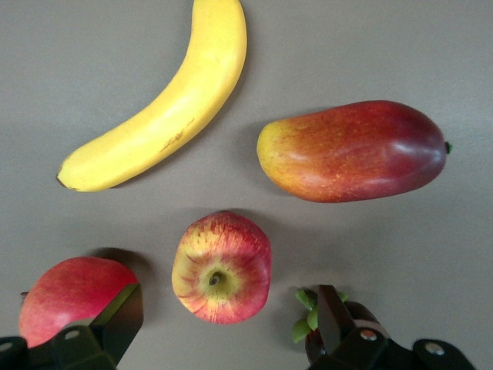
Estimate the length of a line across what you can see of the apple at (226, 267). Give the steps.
Real size ≈ 6.1 cm
Opposite edges: (176, 258), (269, 276)
Size in pixels = sqrt((269 - 176)^2 + (276 - 258)^2) = 95 px
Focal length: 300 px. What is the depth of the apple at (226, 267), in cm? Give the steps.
Depth = focal length * real size / size in pixels = 300 * 6.1 / 95 = 19.3 cm
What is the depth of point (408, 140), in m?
0.174
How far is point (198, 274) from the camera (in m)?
0.186
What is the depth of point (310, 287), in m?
0.252
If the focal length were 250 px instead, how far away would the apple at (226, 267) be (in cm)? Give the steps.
Depth = focal length * real size / size in pixels = 250 * 6.1 / 95 = 16.1 cm
